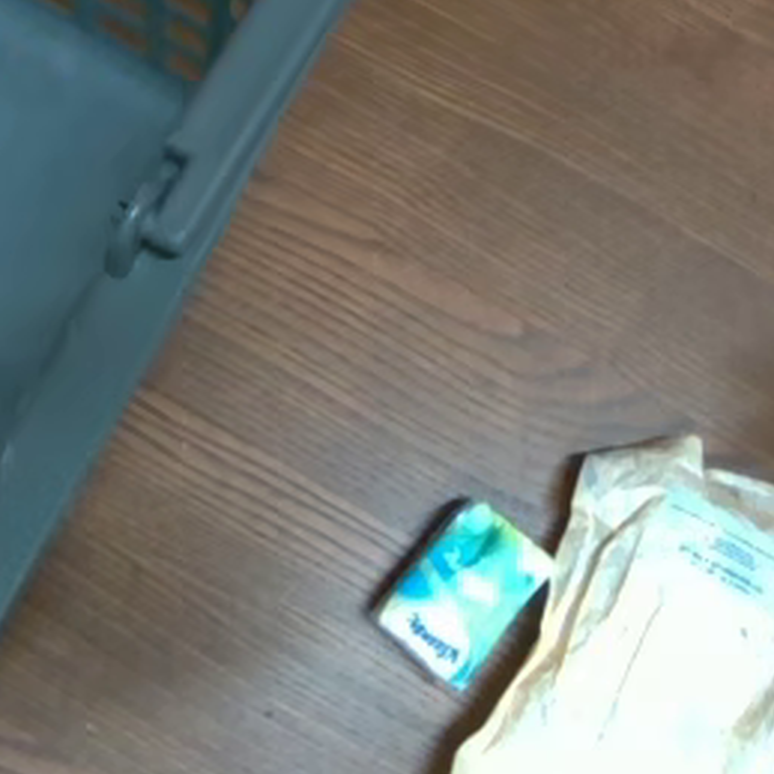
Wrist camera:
**Question:** After mirroring the image horizontally, which of the two has the larger x coordinate, the beige pouch or the small teal packet located at x=476, y=575?
**Answer:** the small teal packet

**Question:** Would moving the small teal packet located at x=476, y=575 a bit to the left, as the camera sees it, bring it sideways closer to the beige pouch?
**Answer:** no

